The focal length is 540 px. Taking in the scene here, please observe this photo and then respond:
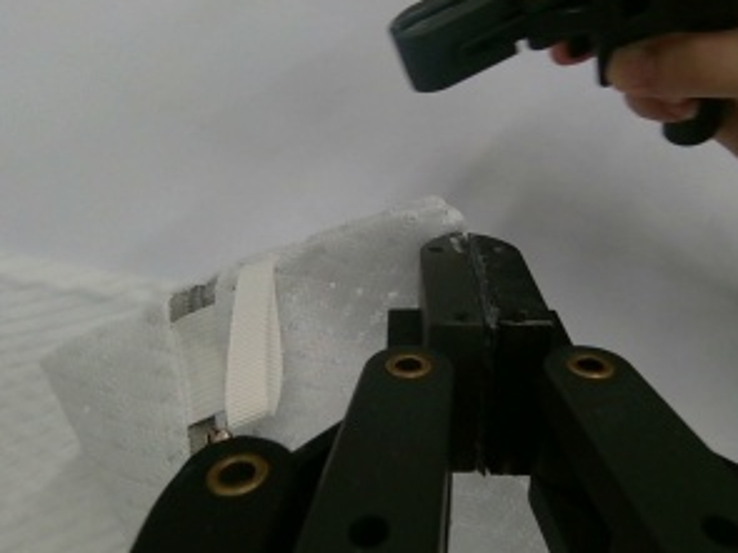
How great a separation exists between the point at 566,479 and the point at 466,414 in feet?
0.06

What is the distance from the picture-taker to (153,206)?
0.788 feet

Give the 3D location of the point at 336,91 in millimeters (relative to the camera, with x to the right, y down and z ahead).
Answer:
(-18, -105, 308)

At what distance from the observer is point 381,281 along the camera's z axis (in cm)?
14.4

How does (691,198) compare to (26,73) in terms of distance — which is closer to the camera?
(26,73)

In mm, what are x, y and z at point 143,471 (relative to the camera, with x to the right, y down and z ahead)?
(-69, 60, 172)

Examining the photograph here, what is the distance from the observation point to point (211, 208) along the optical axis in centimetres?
24.7

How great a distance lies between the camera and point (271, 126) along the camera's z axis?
0.925 ft

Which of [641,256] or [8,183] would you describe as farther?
[641,256]

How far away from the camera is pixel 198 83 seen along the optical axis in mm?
282

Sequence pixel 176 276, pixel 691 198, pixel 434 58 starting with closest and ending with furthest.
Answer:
pixel 434 58 → pixel 176 276 → pixel 691 198

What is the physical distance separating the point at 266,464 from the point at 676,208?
0.36m

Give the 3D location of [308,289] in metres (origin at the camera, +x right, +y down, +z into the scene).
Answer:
(-0.016, 0.003, 0.152)

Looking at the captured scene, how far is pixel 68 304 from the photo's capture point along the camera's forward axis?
20.9cm

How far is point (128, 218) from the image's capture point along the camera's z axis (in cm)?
23.4

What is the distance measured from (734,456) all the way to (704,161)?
0.22 m

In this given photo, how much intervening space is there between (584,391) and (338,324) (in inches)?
3.49

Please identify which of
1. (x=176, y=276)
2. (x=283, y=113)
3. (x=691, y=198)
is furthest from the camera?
(x=691, y=198)

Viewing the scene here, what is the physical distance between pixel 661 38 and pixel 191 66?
222mm

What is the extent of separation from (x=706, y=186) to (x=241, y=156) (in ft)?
1.04

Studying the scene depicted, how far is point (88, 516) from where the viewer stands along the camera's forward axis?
17.7 cm

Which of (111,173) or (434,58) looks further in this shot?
(111,173)

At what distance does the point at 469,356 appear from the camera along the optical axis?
83mm
